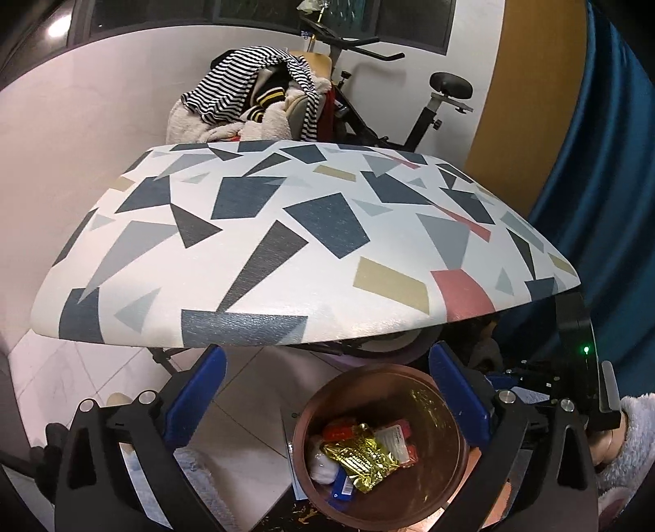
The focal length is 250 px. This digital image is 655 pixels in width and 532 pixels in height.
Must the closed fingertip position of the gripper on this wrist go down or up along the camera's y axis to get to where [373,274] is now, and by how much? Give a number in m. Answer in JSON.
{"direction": "up", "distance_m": 0.032}

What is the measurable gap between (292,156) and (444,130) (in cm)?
106.1

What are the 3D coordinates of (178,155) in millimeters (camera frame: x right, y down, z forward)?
(-357, -282, 489)

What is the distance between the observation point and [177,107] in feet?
2.385

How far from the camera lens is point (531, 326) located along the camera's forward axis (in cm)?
56.0

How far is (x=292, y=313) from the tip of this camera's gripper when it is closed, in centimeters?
10.1

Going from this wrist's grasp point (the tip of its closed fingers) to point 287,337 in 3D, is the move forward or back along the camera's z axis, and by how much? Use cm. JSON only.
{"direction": "forward", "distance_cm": 8.4}

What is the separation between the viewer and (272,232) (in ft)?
1.008

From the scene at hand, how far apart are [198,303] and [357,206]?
27.3cm

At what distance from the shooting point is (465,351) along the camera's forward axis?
751mm

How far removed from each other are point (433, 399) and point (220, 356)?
14.66 inches

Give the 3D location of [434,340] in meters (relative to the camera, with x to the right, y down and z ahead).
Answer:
(0.282, 0.177, 0.595)

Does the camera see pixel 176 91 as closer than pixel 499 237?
No

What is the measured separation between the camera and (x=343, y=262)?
0.933ft

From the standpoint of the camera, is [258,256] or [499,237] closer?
[258,256]

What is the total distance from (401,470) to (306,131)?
1006 mm

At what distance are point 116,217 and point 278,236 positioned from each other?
0.285 m

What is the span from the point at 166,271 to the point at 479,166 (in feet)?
2.938

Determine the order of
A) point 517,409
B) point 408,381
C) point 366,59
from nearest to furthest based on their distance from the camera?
1. point 517,409
2. point 408,381
3. point 366,59

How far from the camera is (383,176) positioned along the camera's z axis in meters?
0.498

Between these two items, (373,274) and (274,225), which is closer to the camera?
(373,274)

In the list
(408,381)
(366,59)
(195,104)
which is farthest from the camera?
(366,59)

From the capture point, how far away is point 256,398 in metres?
0.602

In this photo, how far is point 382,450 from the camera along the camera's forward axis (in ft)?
1.242

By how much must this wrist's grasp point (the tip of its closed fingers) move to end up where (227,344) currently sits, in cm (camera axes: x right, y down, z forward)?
(-8.5, 2.9, 7.1)

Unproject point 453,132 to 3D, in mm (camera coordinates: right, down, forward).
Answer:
(692, -755, 1082)

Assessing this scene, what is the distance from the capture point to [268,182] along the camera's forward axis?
0.410 metres
